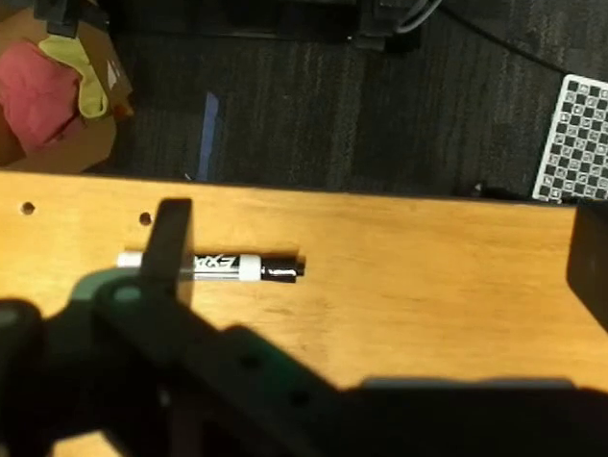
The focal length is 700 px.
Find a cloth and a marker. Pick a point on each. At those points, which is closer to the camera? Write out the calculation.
Cloth: pixel (33, 82), depth ≈ 121.6 cm
Marker: pixel (216, 267), depth ≈ 45.4 cm
Depths: 45.4 < 121.6
Closer: marker
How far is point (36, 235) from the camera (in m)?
0.473
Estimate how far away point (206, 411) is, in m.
0.089
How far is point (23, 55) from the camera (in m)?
1.216
